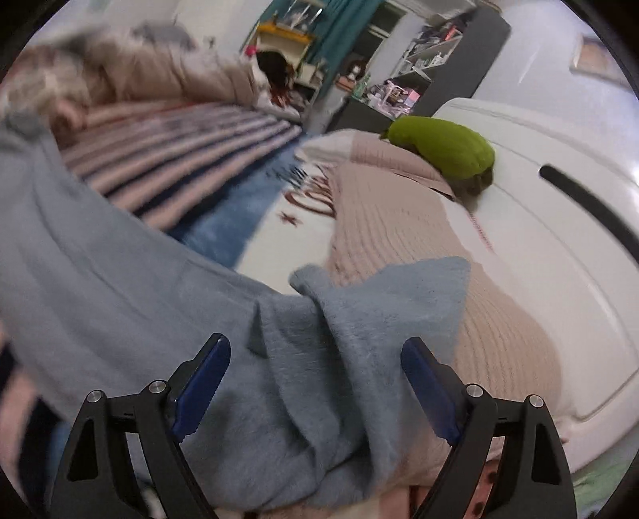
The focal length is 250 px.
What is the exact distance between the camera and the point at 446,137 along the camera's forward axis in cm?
55.4

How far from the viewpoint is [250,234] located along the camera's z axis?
0.31m

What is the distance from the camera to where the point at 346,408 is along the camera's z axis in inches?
4.57

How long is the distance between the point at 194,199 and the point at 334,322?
28.9 cm

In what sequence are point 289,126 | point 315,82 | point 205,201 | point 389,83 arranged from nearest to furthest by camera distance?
point 205,201, point 289,126, point 389,83, point 315,82

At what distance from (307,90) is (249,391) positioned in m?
2.82

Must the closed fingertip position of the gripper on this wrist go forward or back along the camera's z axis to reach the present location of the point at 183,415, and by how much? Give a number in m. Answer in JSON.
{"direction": "back", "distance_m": 0.070}

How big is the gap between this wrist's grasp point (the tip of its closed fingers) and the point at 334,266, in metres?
0.18

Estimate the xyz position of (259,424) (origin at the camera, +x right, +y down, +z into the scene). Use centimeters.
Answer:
(-3.3, 9.4, 12.9)

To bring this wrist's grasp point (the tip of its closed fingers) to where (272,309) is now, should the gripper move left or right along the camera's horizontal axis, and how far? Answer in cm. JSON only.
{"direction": "left", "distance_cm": 2.2}

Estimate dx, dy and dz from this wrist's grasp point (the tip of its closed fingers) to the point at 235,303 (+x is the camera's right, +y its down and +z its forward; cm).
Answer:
(-6.9, -0.9, 7.7)

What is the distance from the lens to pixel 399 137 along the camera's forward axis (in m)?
0.67

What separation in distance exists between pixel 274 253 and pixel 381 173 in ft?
1.23

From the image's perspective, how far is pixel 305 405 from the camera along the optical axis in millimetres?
122

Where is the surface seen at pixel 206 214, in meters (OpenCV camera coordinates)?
(-0.140, -0.075, 0.295)

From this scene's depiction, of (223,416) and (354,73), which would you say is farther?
(354,73)

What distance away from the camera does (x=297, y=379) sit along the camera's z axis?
0.404 feet

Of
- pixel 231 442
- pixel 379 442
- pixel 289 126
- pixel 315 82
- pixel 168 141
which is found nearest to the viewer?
pixel 379 442

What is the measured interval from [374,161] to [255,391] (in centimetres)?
63.5

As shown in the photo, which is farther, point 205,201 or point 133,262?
point 205,201

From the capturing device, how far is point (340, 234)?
0.35 m

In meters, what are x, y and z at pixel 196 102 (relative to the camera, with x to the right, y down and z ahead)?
(-0.478, -0.692, 0.746)

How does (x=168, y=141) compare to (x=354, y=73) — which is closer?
(x=168, y=141)

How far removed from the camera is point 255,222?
0.33m

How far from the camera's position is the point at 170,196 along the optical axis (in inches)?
11.27

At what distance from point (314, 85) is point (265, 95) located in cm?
95.5
